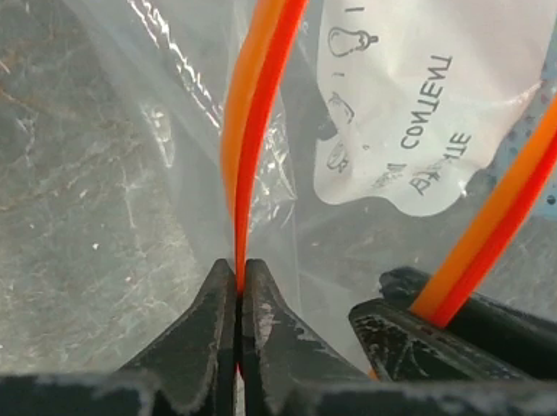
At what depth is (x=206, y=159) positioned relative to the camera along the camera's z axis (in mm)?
323

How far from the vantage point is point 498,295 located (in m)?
0.58

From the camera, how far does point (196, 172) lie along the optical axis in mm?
319

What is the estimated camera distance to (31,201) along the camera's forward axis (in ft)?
0.84

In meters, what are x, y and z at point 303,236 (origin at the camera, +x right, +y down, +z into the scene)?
(0.016, 0.019, 0.383)

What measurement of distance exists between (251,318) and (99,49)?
0.22m

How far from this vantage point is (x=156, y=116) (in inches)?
11.81

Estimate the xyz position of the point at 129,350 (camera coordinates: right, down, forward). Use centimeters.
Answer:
(-7.9, 7.5, 29.5)

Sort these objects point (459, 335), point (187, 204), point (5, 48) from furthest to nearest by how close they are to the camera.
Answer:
1. point (187, 204)
2. point (5, 48)
3. point (459, 335)

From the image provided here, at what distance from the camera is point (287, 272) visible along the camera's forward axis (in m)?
0.38

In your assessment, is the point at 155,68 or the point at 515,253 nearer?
the point at 155,68

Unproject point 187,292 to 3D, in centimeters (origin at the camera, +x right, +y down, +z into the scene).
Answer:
(-5.2, 4.8, 31.8)

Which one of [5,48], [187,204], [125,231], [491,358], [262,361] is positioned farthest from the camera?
[187,204]

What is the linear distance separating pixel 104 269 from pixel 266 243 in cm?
11.5

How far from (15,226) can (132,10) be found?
0.407ft

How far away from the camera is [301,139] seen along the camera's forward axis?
35.9 cm

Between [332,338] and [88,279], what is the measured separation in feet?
0.64

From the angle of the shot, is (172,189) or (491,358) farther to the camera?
(172,189)

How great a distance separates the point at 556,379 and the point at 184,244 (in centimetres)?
20.0

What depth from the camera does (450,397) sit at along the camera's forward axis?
34mm

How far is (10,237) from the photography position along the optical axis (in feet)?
0.82

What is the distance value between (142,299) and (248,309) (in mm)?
203

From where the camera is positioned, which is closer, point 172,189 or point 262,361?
point 262,361
